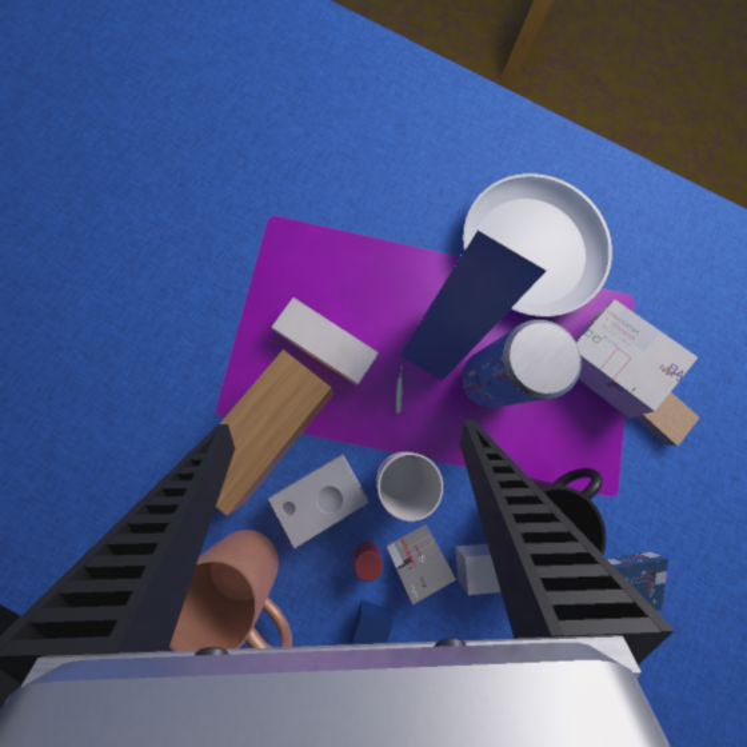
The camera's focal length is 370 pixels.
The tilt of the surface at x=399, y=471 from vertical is 90°.
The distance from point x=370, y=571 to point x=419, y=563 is 0.053 m.
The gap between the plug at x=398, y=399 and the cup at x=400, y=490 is 0.043 m.
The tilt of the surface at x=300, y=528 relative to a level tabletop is 0°.
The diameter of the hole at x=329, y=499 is 0.026 m.
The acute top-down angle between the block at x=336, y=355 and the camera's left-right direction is 33°.
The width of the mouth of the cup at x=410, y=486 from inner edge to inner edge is 0.054 m.
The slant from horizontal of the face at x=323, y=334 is 0°.
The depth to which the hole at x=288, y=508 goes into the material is 0.007 m.
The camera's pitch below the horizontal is 80°.
